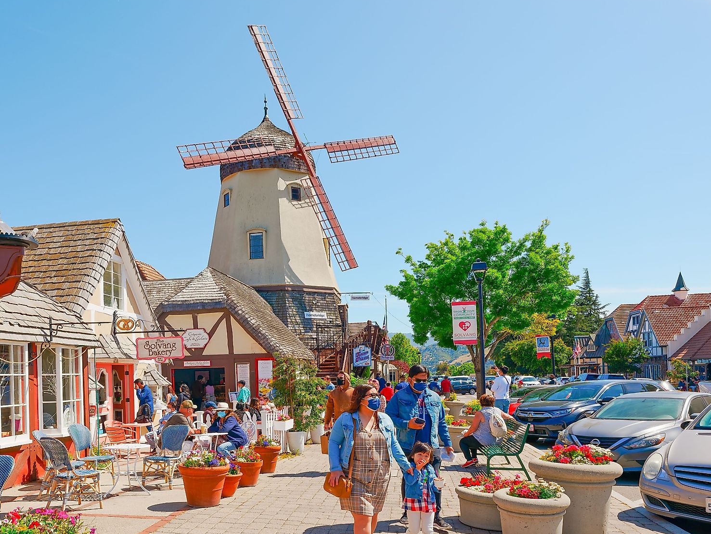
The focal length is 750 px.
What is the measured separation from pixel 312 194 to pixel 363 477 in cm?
3144

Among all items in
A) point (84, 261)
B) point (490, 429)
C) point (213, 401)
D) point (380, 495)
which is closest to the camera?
point (380, 495)

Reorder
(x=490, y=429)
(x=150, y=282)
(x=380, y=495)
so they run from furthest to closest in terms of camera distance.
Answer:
(x=150, y=282), (x=490, y=429), (x=380, y=495)

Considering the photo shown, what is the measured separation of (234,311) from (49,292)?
1135cm

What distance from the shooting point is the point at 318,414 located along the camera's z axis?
1819 cm

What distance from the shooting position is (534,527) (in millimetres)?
7514

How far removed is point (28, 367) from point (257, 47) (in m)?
29.2

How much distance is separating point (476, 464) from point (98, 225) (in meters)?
10.0

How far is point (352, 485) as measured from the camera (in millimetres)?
6823

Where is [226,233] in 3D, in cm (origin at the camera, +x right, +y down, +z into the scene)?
(-628, -161, 3605)

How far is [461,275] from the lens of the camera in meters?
38.5

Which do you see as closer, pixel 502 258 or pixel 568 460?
pixel 568 460

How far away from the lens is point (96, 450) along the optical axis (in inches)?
451

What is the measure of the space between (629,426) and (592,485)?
5.98 m

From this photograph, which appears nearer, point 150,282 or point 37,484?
point 37,484

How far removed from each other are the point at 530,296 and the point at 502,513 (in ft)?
103

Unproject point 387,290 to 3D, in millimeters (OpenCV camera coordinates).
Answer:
(1686, 1267, 41258)

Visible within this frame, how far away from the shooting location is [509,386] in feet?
60.9

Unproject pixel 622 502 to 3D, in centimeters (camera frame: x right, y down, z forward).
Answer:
(363, 321, 1092)

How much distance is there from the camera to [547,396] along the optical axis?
67.3ft

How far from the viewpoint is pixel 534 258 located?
1495 inches

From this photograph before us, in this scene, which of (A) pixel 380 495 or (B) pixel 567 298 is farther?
(B) pixel 567 298

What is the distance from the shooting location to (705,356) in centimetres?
5494
